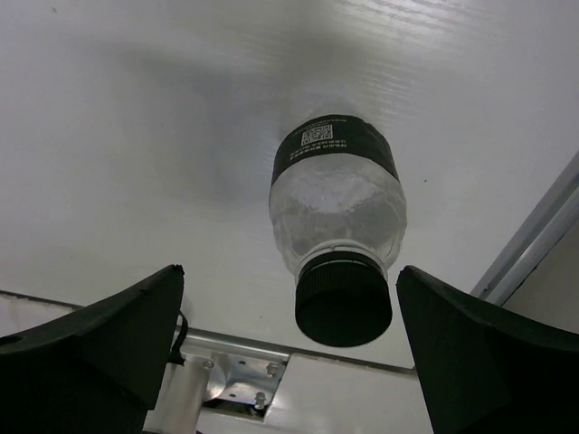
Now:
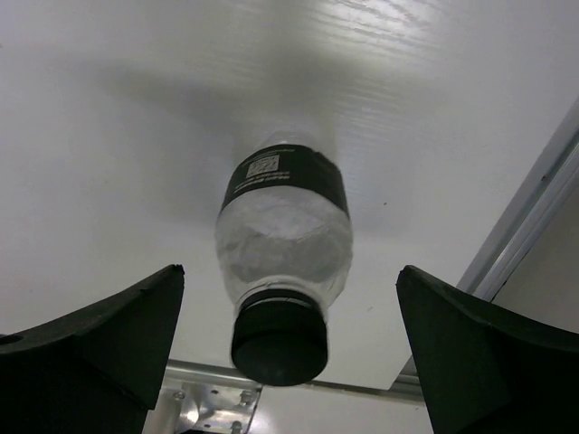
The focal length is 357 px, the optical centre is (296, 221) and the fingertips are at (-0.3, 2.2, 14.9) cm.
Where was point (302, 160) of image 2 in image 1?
[355, 130]
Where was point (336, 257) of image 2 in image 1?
[394, 223]
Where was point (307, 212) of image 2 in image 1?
[365, 179]
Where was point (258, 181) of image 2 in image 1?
[315, 148]
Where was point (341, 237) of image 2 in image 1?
[398, 205]
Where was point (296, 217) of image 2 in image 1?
[354, 184]
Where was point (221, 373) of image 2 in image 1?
[249, 345]
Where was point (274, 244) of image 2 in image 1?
[334, 210]
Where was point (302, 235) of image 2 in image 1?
[361, 202]
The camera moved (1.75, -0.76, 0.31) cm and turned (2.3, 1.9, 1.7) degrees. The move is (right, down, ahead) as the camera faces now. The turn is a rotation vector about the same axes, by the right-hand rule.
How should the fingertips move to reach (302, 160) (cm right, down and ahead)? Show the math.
Match in image 1: (355, 130)
Lens distortion: small
Corrected for the turn = (355, 130) rotated by (-2.3, -1.9, -1.7) degrees = (340, 144)
Parallax in x = 340 - 302 = 38 px
Pixels from centre = 340 - 296 = 44 px
Depth = (focal length * move right - pixels from centre * move ahead) / parallax = (357 * 1.75 - 44 * 0.31) / 38 = (624.75 - 13.64) / 38 = 611.11 / 38 = 16.1 cm
Right of the camera = (x - centre x) * depth / focal length = (302 - 296) * 16.1 / 357 = 0.3 cm
Down from the camera = (y - centre y) * depth / focal length = (160 - 221) * 16.1 / 357 = -2.8 cm
Offset = (right, down, depth) - fingertips = (0.3, -2.8, 16.1) - (-0.3, 2.2, 14.9) = (0.6, -5.0, 1.2) cm
Is that point where the fingertips would close? no
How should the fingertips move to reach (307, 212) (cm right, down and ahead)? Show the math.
Match in image 1: (365, 179)
Lens distortion: small
Corrected for the turn = (365, 179) rotated by (-2.3, -1.9, -1.7) degrees = (351, 192)
Parallax in x = 351 - 307 = 44 px
Pixels from centre = 351 - 296 = 55 px
Depth = (focal length * move right - pixels from centre * move ahead) / parallax = (357 * 1.75 - 55 * 0.31) / 44 = (624.75 - 17.05) / 44 = 607.7 / 44 = 13.8 cm
Right of the camera = (x - centre x) * depth / focal length = (307 - 296) * 13.8 / 357 = 0.4 cm
Down from the camera = (y - centre y) * depth / focal length = (212 - 221) * 13.8 / 357 = -0.3 cm
Offset = (right, down, depth) - fingertips = (0.4, -0.3, 13.8) - (-0.3, 2.2, 14.9) = (0.7, -2.5, -1.1) cm
Is that point where the fingertips would close? no
